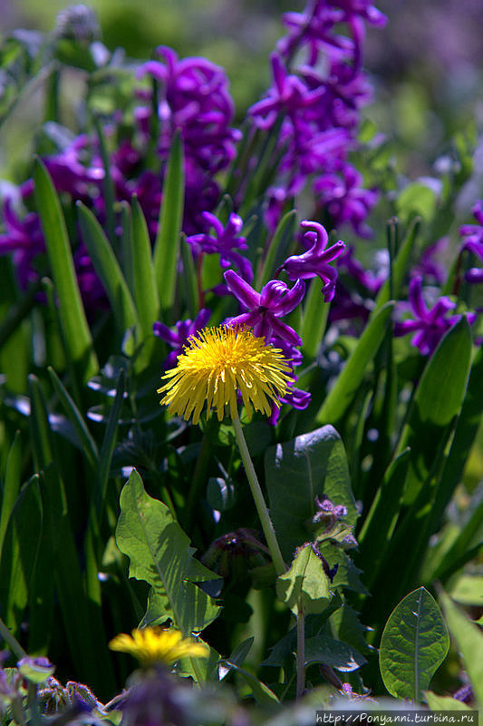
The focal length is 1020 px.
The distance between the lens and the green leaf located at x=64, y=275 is 38cm.
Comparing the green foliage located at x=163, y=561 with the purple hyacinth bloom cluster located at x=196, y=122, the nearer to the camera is the green foliage.
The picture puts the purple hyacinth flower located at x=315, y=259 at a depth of 29cm.
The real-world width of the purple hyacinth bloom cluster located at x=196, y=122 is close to 4cm.
